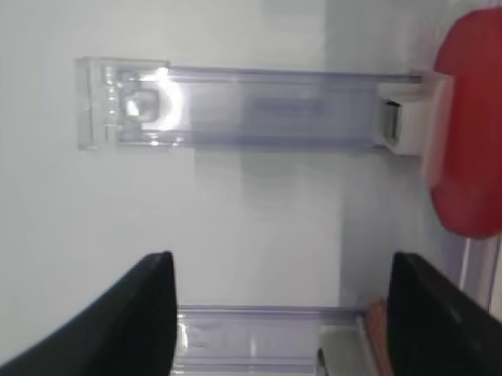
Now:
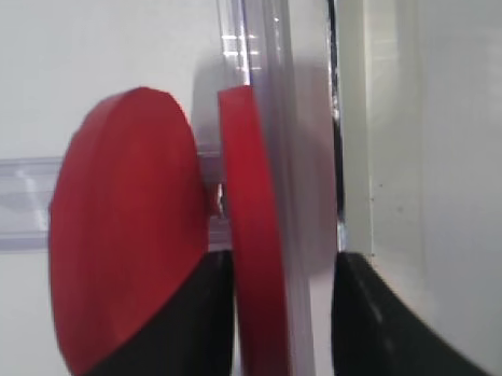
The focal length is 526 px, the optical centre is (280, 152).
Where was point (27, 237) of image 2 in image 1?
[272, 137]
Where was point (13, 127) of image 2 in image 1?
[284, 42]
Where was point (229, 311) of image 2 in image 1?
on the gripper
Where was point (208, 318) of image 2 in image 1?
on the gripper
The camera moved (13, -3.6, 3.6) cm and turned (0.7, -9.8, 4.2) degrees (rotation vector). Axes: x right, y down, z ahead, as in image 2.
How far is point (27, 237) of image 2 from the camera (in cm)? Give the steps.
Same point in image 1: (272, 137)
Lens distortion: small
Without the rotation = (272, 137) rotated by (-0.7, 9.8, -4.2) degrees = (362, 141)
Disparity in x = 362 - 27 = 335 px
Pixels from centre = 362 - 280 = 82 px
Depth = (focal length * move right - pixels from centre * move ahead) / disparity = (526 * 13 - 82 * 3.6) / 335 = (6838 - 295.2) / 335 = 6542.8 / 335 = 19.5 cm
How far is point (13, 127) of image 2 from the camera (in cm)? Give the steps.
Same point in image 1: (284, 42)
Lens distortion: small
Without the rotation = (284, 42) rotated by (-0.7, 9.8, -4.2) degrees = (367, 44)
Disparity in x = 367 - 13 = 354 px
Pixels from centre = 367 - 280 = 87 px
Depth = (focal length * move right - pixels from centre * move ahead) / disparity = (526 * 13 - 87 * 3.6) / 354 = (6838 - 313.2) / 354 = 6524.8 / 354 = 18.4 cm
